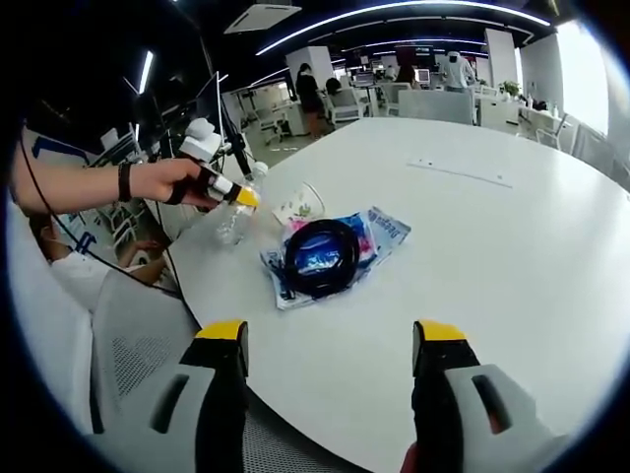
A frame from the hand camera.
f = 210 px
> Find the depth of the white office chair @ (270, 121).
The depth at the white office chair @ (270, 121) is 159.8 in.
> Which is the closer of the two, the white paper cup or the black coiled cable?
Of the black coiled cable and the white paper cup, the one nearer the lens is the black coiled cable.
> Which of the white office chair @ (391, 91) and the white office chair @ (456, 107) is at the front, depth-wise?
Of the two, the white office chair @ (391, 91) and the white office chair @ (456, 107), the one nearest the camera is the white office chair @ (456, 107).
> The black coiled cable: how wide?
A gripper closing on the black coiled cable needs an opening of about 4.0 in.
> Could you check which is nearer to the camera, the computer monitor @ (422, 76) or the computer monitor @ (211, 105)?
The computer monitor @ (422, 76) and the computer monitor @ (211, 105) differ in depth, and the closer of them is the computer monitor @ (211, 105).
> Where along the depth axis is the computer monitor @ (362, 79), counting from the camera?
The depth at the computer monitor @ (362, 79) is 110.8 in.
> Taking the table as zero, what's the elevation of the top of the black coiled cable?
The top of the black coiled cable is 1.9 in above the table.
